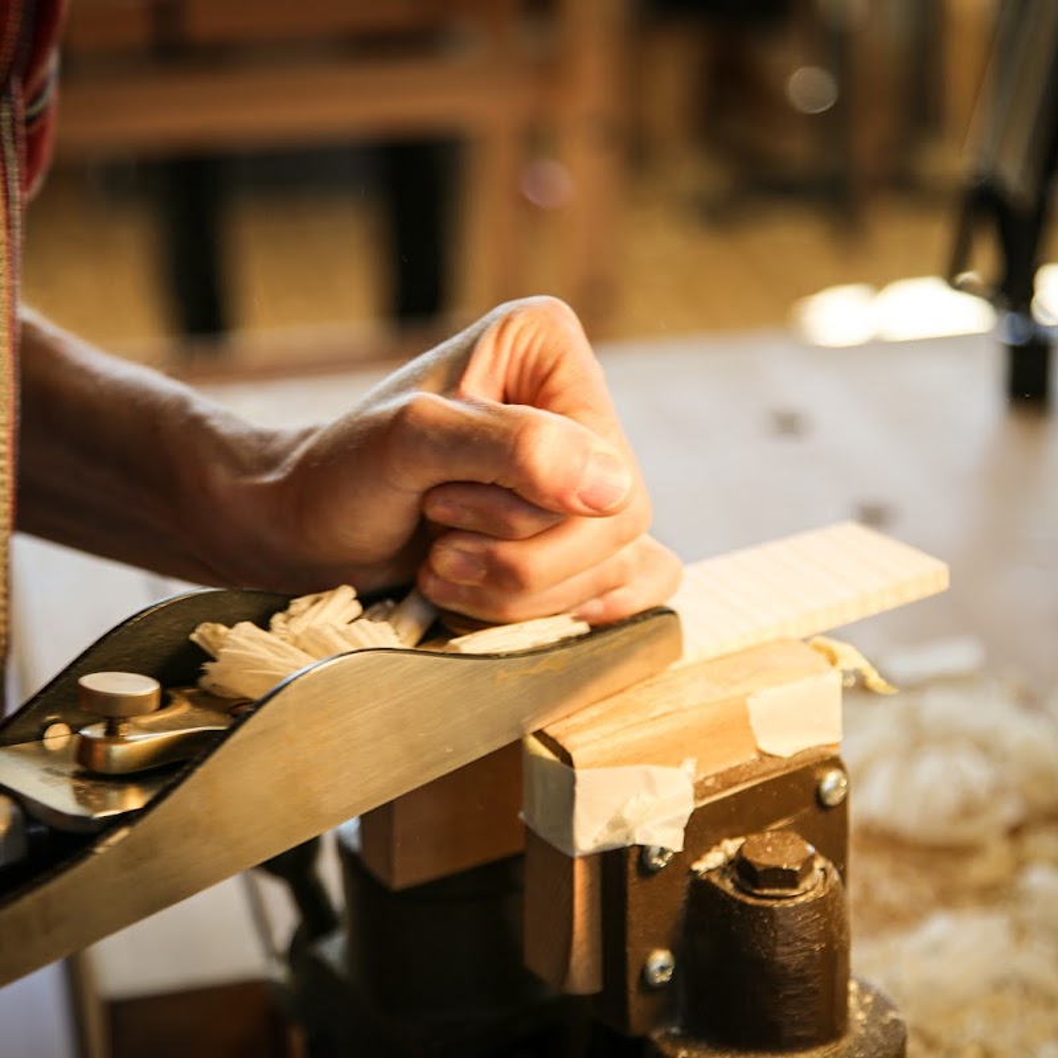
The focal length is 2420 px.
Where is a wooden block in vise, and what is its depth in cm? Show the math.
Location: (664, 742)
Edge pixels: (524, 938), (786, 642)
Apparent size = √((786 − 524)² + (938 − 642)²) = 395 px
Real size ≈ 11.4 cm
Depth = focal length × real size ÷ apparent size = 2420 × 11.4 ÷ 395 = 69.8 cm
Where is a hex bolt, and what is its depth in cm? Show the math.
Location: (775, 864)
Edge pixels: (734, 864), (816, 865)
Apparent size = √((816 − 734)² + (865 − 864)²) = 82 px
Real size ≈ 2.3 cm
Depth = focal length × real size ÷ apparent size = 2420 × 2.3 ÷ 82 = 67.9 cm
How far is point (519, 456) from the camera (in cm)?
70.3
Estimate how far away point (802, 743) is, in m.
0.71
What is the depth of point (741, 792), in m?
0.70
